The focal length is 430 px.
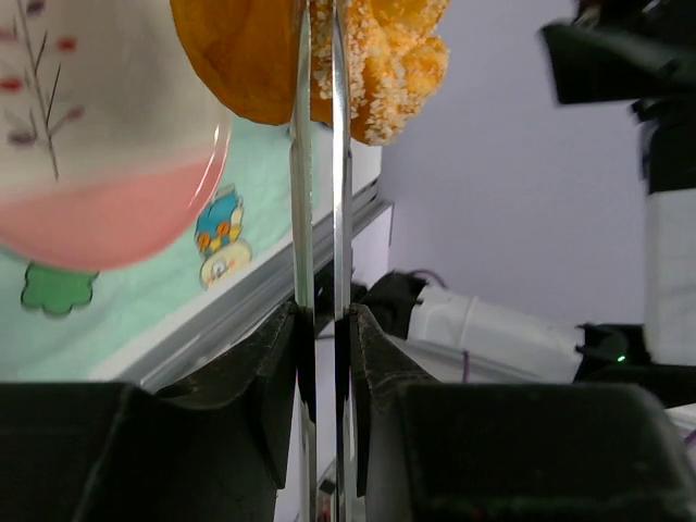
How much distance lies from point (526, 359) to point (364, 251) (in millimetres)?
347

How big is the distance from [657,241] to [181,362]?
0.448 meters

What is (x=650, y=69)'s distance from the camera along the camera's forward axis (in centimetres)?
25.2

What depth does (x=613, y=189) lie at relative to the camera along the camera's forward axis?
0.669 meters

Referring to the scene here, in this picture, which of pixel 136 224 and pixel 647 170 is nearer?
pixel 136 224

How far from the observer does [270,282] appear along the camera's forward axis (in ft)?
1.657

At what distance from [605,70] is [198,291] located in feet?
1.154

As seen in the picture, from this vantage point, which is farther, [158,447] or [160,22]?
[160,22]

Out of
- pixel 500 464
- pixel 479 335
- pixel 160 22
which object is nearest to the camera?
pixel 500 464

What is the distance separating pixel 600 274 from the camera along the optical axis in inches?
28.98

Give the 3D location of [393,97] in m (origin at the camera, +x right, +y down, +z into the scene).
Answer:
(0.021, -0.067, 0.169)

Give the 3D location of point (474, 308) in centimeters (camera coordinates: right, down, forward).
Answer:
(16.5, 5.3, 52.2)

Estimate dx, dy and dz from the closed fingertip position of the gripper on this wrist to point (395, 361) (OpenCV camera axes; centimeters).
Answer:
(1.7, 0.4, -5.8)

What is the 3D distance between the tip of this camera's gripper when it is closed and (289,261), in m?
0.395

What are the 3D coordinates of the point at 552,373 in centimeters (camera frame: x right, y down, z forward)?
(23.9, 12.1, 47.5)

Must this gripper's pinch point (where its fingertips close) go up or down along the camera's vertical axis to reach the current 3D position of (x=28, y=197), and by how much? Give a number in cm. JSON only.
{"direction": "up", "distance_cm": 5.4}

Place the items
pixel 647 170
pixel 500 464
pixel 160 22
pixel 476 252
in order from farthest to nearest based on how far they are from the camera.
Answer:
pixel 476 252, pixel 647 170, pixel 160 22, pixel 500 464

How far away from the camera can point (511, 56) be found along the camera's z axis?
0.643 metres

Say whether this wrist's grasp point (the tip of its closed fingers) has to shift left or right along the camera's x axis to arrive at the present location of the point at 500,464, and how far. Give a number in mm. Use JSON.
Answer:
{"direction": "right", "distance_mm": 17}

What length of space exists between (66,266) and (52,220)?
0.095 ft

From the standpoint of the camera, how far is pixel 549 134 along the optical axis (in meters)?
0.671

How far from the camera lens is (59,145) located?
0.241 meters

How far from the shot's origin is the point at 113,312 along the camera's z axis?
308 mm

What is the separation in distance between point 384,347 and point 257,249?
37.5 centimetres

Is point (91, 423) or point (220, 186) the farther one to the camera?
point (220, 186)

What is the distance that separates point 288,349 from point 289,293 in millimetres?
454

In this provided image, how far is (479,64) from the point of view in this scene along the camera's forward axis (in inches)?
26.21
